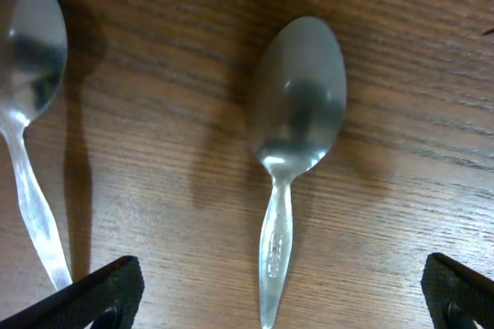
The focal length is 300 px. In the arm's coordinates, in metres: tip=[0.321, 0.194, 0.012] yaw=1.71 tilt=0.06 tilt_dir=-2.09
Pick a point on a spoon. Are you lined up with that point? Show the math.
Spoon: at (298, 86)
Going straight down, the gripper lands at: (284, 243)
Offset right in the picture ≈ 0.004 m
Offset up in the picture ≈ 0.056 m
Picture right, in the arm's axes = (cos(yaw), sin(yaw)) = (cos(1.71), sin(1.71)) = (-0.139, 0.990)
Picture up, in the arm's axes = (-sin(yaw), cos(yaw)) = (-0.990, -0.139)
Move = offset right × picture right + offset up × picture up = 0.004 × (-0.139, 0.990) + 0.056 × (-0.990, -0.139) = (-0.056, -0.004) m
Goal = tip + move = (0.321, 0.194) + (-0.056, -0.004) = (0.265, 0.190) m
Length of the move = √((-0.056)² + (-0.004)²) = 0.056 m
Lined up (within 0.02 m)? 0.056 ≥ 0.02, so no
